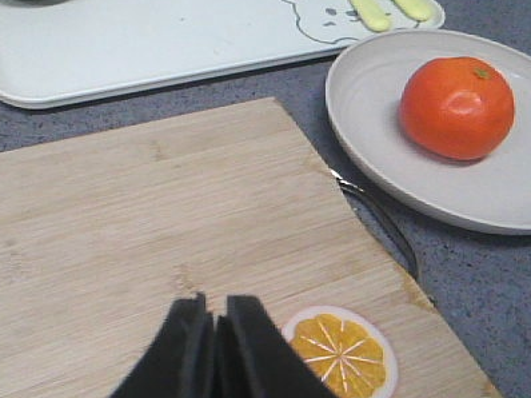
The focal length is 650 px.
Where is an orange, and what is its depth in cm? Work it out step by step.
Pixel: (458, 104)
Edge pixels: (407, 81), (508, 131)
Apparent size = sqrt((508 - 407)**2 + (131 - 81)**2) = 113 px
Actual size ~ 7.1 cm
Distance = focal length * actual size / apparent size = 650 * 7.1 / 113 = 40.8 cm
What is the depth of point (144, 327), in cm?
31.9
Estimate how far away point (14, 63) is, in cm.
45.9
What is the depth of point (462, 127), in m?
0.41
